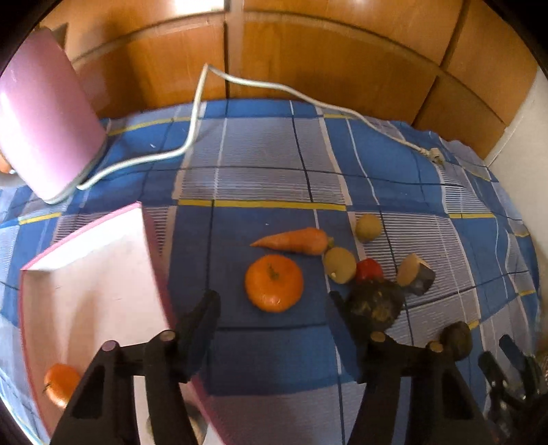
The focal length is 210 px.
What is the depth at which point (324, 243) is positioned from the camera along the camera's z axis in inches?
6.34

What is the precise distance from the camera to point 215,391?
113mm

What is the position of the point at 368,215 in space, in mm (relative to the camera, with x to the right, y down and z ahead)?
(88, -21, 179)

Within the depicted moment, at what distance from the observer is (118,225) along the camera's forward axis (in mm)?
142

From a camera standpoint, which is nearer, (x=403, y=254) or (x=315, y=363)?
(x=315, y=363)

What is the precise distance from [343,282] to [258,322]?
0.070 m

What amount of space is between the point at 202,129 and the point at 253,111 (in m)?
0.078

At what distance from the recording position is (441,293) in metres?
0.165

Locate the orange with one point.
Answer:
[274,283]

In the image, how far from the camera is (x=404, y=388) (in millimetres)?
119

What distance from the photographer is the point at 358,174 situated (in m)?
0.226

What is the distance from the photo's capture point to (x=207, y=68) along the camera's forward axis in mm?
169

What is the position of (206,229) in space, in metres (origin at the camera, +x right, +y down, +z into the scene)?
(-0.055, -0.007, 0.170)

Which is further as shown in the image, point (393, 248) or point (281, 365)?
point (393, 248)

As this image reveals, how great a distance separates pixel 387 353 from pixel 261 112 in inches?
11.94

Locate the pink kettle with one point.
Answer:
(45, 134)

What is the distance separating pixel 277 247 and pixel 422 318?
0.156m

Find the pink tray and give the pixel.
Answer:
[92,294]

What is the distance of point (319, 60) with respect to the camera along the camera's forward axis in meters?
0.236

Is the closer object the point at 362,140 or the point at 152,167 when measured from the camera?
the point at 152,167
